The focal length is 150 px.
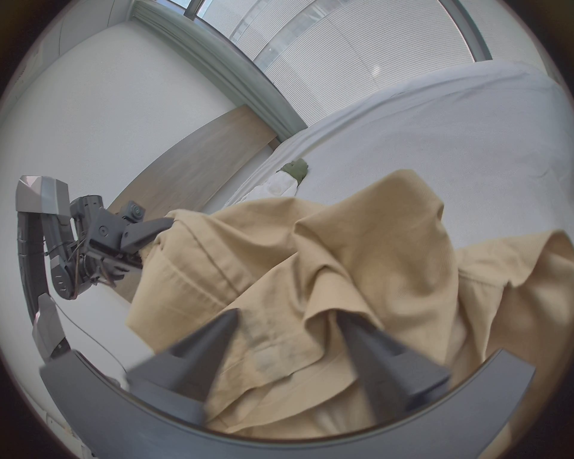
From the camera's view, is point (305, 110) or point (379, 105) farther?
point (305, 110)

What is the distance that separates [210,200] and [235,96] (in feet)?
3.058

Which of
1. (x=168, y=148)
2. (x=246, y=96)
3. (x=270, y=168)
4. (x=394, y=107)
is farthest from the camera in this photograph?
(x=246, y=96)

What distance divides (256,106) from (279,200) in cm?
129.5

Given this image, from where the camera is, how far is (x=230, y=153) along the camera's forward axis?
3.046ft

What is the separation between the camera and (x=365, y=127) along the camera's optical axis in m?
0.310

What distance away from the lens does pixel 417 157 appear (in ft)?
0.480

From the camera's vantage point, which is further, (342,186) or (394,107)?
(394,107)

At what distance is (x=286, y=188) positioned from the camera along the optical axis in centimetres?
31.3

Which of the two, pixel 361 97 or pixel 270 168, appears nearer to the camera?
pixel 270 168

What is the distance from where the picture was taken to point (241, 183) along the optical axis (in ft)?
3.325

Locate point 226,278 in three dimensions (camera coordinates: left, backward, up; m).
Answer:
(0.044, -0.107, -0.036)

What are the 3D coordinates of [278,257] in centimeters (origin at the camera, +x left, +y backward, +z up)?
(0.7, -12.9, -2.3)

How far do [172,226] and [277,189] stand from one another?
22.5 centimetres

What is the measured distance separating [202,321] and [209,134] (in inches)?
43.75

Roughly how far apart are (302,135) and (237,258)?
0.933 meters

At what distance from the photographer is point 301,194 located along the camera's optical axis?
296 mm

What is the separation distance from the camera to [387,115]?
10.91 inches

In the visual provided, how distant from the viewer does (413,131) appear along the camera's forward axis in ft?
0.591

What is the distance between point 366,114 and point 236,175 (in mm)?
855

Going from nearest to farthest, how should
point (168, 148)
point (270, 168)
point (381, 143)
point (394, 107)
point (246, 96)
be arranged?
point (381, 143) → point (394, 107) → point (270, 168) → point (168, 148) → point (246, 96)

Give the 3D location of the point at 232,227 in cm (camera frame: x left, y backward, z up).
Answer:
(5.0, -14.1, 0.2)

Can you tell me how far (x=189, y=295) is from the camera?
0.091m
